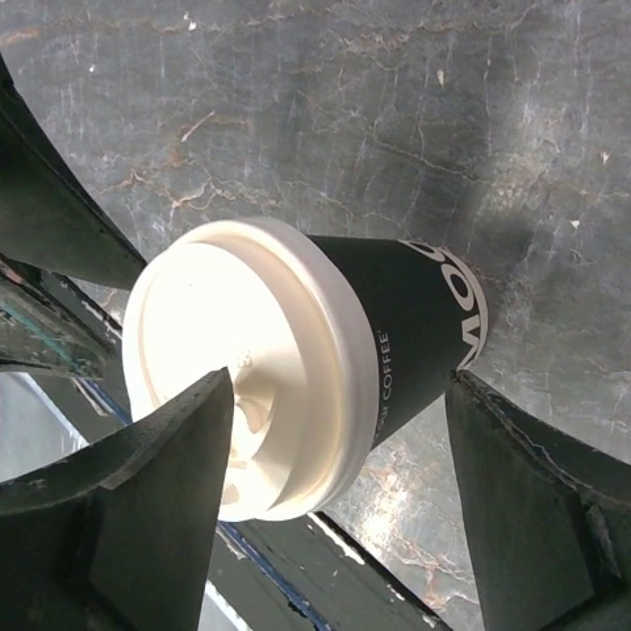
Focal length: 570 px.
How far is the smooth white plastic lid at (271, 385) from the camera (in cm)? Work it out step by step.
Actual size: about 8.1 cm
Edges: (159, 255), (353, 480)
Apparent size = sqrt((353 - 159)^2 + (480 - 255)^2) = 297 px
Depth = focal length * actual size / apparent size = 570 * 8.1 / 297 = 15.5 cm
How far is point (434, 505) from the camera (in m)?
0.26
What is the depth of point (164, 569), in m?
0.09
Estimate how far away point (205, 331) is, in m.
0.15
